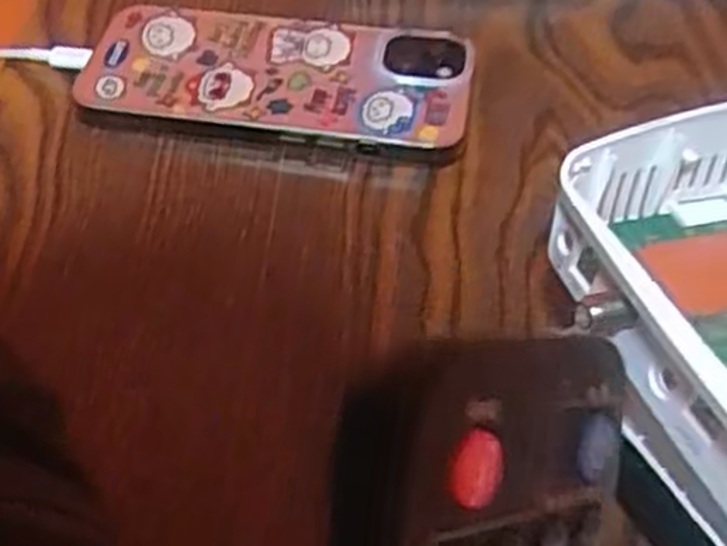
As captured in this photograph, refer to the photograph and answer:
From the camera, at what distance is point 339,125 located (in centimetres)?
32.9

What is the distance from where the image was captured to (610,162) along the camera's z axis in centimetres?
25.9

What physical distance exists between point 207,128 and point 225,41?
4.5 cm

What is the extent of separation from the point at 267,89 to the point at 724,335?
0.577ft

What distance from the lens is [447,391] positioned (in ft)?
0.325

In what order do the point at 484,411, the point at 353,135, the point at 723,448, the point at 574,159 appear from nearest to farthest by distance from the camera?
1. the point at 484,411
2. the point at 723,448
3. the point at 574,159
4. the point at 353,135

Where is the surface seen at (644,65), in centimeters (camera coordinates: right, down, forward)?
(10.2, -7.7, 37.9)

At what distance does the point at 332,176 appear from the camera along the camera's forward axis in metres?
0.330

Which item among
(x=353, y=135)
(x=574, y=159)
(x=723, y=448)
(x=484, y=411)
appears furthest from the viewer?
(x=353, y=135)

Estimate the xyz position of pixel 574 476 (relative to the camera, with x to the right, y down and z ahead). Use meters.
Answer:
(0.024, 0.024, 0.114)

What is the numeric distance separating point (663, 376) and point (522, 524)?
0.132 m

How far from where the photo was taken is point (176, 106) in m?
0.335

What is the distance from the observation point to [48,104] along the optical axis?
13.67 inches

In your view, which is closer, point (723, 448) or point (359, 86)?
point (723, 448)

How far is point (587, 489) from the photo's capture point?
0.116 m

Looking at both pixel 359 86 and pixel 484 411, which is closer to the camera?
pixel 484 411

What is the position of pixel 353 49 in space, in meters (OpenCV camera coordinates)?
(-0.005, -0.082, 0.356)

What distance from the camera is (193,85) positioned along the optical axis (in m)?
0.341

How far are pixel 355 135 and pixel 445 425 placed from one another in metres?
0.239

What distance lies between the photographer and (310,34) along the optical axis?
14.25 inches

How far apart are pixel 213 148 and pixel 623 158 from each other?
14.0 cm

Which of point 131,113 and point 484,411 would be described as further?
point 131,113

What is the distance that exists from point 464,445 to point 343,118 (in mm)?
244
